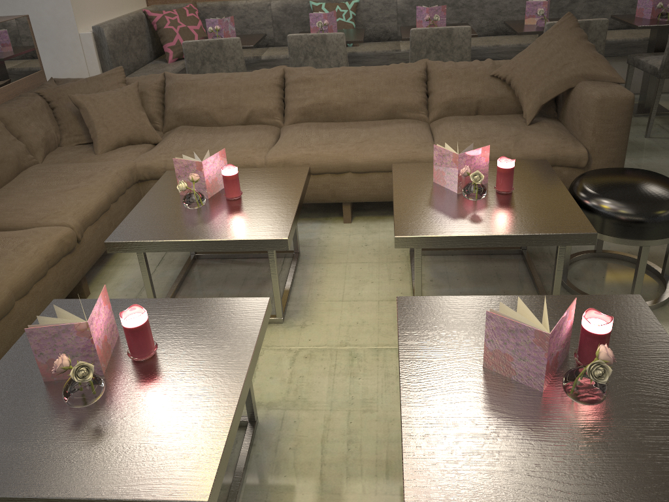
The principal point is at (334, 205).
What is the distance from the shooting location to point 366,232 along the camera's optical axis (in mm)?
2837

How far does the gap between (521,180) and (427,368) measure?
1161 mm

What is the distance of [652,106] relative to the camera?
3.69 m

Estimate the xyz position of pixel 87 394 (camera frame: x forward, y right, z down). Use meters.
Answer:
(1.29, -0.55, 0.42)

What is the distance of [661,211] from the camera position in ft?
6.51

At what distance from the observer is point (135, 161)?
286 cm

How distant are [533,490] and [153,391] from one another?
0.84 metres

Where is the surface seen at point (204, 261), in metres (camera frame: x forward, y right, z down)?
(2.68, -0.60, 0.26)

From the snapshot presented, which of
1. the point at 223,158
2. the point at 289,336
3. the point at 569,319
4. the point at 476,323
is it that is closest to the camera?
the point at 569,319

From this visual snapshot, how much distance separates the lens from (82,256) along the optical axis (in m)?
2.33

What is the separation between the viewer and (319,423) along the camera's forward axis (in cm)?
176

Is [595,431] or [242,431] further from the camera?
[242,431]

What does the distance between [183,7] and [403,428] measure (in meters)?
4.41

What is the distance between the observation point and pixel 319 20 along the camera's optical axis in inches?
164

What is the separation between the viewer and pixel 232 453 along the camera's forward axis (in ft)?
5.50

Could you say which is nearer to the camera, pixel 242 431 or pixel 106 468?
pixel 106 468

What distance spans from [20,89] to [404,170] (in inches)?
91.6

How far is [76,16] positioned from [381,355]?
3264 millimetres

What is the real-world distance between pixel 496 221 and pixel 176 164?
1252 mm

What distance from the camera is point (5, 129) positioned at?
9.02 feet

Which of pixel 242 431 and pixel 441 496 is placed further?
pixel 242 431

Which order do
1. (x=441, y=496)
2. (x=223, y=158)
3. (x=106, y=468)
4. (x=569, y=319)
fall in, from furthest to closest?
(x=223, y=158), (x=569, y=319), (x=106, y=468), (x=441, y=496)

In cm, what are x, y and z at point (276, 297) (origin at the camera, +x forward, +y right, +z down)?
(217, -22, 35)
